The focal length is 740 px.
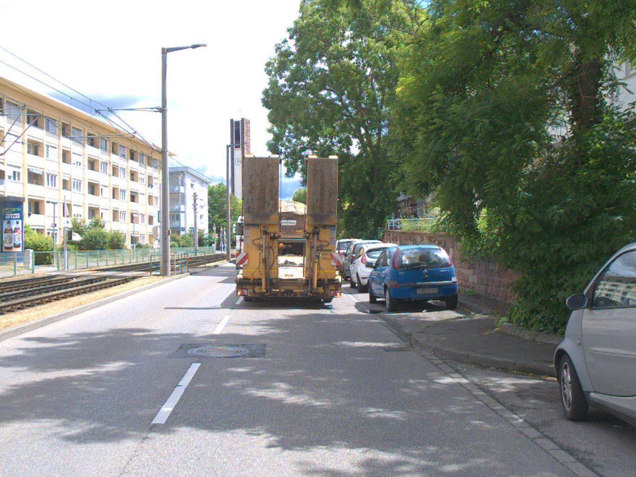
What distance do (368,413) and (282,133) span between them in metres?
41.3

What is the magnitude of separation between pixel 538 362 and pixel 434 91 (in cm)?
401

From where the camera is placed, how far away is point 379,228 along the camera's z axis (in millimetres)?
41176

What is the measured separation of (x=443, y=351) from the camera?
10135mm

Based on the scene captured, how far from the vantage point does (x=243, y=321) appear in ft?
47.2

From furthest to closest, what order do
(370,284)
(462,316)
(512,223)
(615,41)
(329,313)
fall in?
(370,284) → (329,313) → (462,316) → (512,223) → (615,41)

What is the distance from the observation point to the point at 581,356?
6.35m

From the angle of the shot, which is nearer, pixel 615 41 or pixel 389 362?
pixel 615 41

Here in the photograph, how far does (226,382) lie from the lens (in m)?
8.10

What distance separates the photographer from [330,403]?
7.13 meters

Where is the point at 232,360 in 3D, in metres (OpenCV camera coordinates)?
(-1.12, 1.53, 9.63)

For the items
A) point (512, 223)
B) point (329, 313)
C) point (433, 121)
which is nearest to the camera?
point (512, 223)

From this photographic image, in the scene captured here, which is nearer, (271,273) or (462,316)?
(462,316)

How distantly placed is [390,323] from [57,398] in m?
8.21

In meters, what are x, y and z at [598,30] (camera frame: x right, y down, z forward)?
(2.52, -1.78, 6.70)

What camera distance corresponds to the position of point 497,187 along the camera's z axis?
945 centimetres

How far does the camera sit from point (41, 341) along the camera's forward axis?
11.2 meters

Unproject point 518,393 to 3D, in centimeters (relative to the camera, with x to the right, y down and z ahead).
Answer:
(207, 153, 766)

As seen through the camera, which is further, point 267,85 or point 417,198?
point 267,85

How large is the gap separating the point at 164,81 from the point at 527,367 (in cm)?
2622

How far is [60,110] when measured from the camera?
241 feet

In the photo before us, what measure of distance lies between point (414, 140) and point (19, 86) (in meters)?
59.7

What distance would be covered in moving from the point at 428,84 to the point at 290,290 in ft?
25.8
